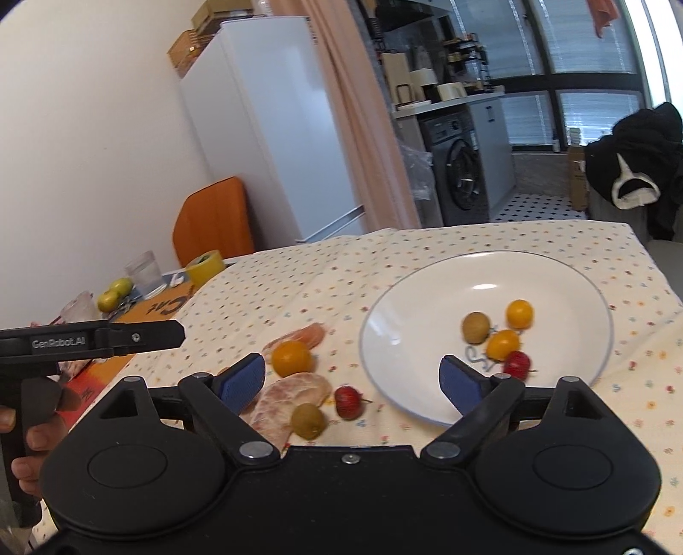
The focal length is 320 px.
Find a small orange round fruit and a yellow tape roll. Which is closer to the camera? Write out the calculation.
Small orange round fruit: pixel (290, 357), depth ≈ 28.0 cm
Yellow tape roll: pixel (209, 264), depth ≈ 58.1 cm
Depths: 28.0 < 58.1
Answer: small orange round fruit
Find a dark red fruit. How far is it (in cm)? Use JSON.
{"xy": [518, 365], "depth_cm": 19.5}
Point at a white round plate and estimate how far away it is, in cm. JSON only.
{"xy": [411, 328], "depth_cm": 28.5}
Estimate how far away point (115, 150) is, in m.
0.991
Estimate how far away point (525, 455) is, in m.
0.049
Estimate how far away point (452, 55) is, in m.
2.072
